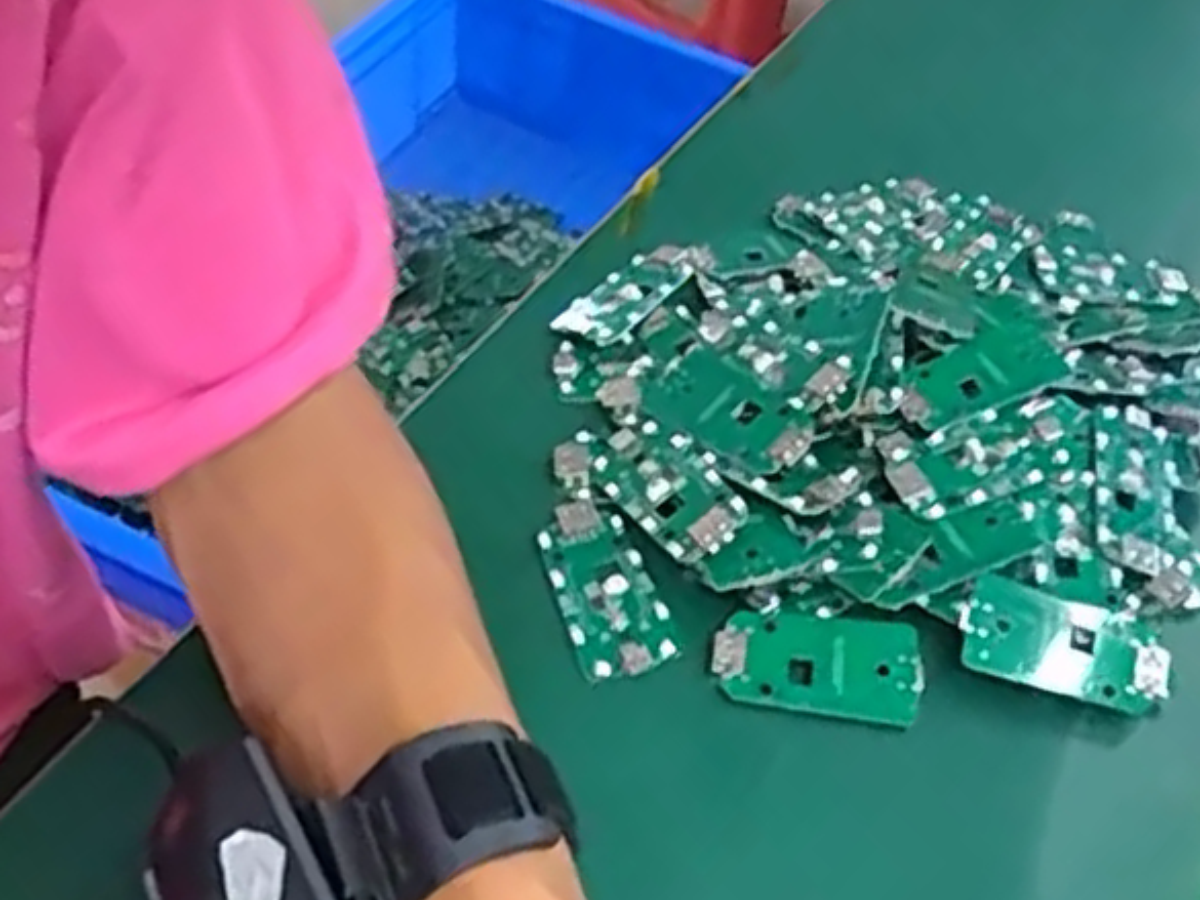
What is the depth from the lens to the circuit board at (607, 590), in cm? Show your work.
Edges: (569, 501), (639, 675)
True size parallel to the image plane ≈ 6.1 cm
Size in the image = √((639 − 569)² + (675 − 501)²) = 188 px
Focal length ≈ 1270 px
Depth = focal length × true size ÷ size in the image = 1270 × 6.1 ÷ 188 = 41.2 cm
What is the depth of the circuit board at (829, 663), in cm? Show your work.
Edges: (710, 653), (924, 678)
True size parallel to the image plane ≈ 6.6 cm
Size in the image = √((924 − 710)² + (678 − 653)²) = 215 px
Depth = focal length × true size ÷ size in the image = 1270 × 6.6 ÷ 215 = 39.0 cm
